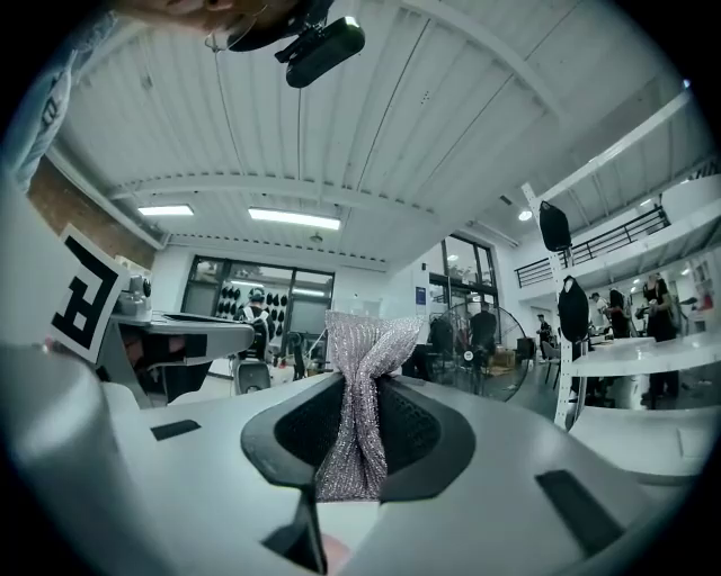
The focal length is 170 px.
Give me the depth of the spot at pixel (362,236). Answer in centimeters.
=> 288 cm
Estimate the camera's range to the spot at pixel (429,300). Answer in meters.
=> 3.98 m
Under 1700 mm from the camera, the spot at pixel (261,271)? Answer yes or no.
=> no
